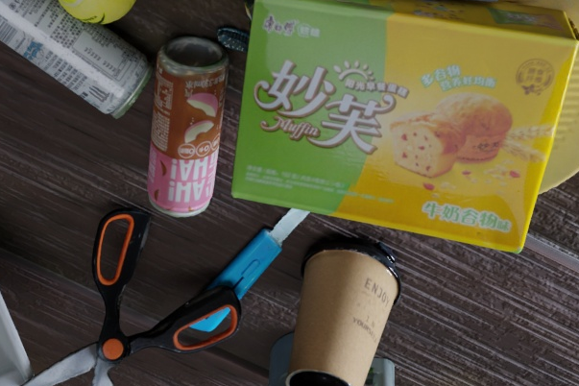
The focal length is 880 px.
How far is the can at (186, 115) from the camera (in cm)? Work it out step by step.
Edge pixels: (193, 36), (180, 217)
Actual size ≈ 15.0 cm
Size in the image = sqrt((193 - 180)^2 + (217 - 36)^2) = 181 px
Depth = focal length * actual size / size in the image = 880 * 15.0 / 181 = 72.9 cm
